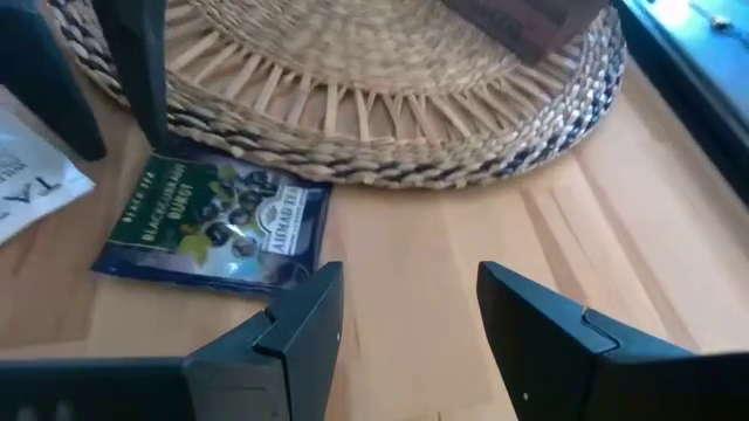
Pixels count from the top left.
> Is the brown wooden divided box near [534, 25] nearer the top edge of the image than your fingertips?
Yes.
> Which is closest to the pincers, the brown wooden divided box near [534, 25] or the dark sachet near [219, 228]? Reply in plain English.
The jaws are nearer to one of the brown wooden divided box near [534, 25] and the dark sachet near [219, 228], namely the dark sachet.
